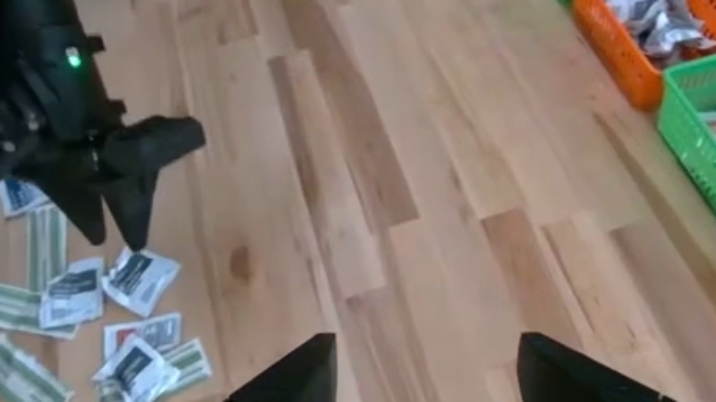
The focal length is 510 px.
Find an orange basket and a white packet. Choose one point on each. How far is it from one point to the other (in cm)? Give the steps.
Orange basket: at (601, 28), depth ≈ 45.2 cm
White packet: at (136, 281), depth ≈ 41.3 cm
Offset in the image plane ≈ 45.8 cm
Depth offset = 45.2 - 41.3 = 3.9 cm
Distance = sqrt(offset in the image plane^2 + depth offset^2) = sqrt(45.8^2 + 3.9^2) = 46.0 cm
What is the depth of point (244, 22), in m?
0.540
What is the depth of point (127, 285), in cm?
41.2
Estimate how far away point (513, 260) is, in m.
0.396
